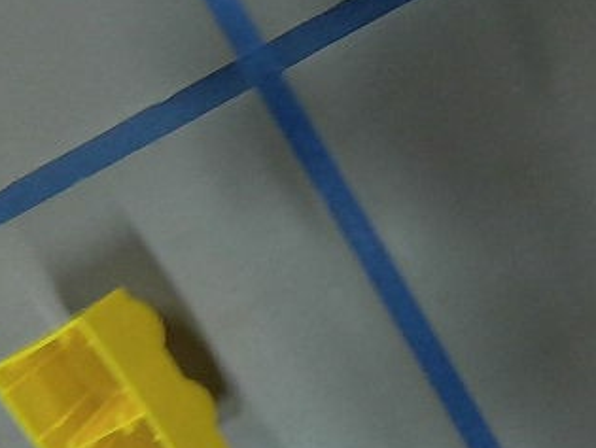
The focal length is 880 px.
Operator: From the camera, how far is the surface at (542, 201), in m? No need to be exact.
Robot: 0.28 meters
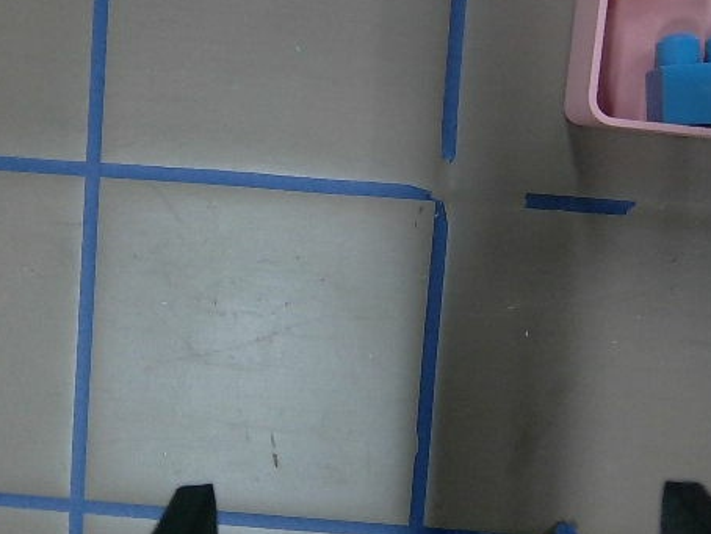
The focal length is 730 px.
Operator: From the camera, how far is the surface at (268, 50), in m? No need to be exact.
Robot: 0.48 meters
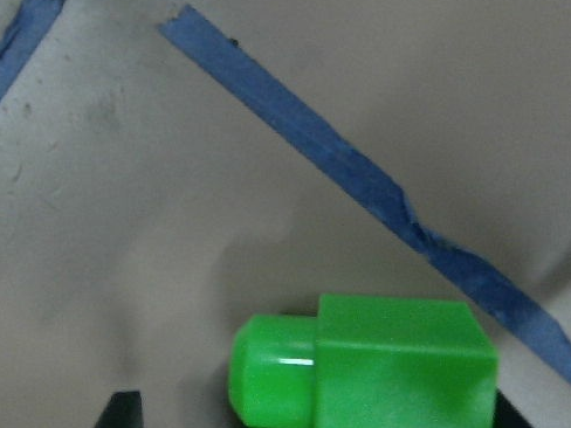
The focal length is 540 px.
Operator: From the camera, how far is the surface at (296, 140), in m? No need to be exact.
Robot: 0.14 meters
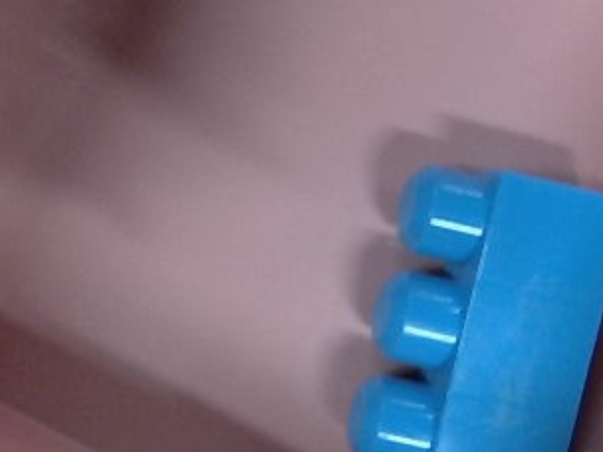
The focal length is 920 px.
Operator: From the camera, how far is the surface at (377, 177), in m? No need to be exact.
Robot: 0.29 meters
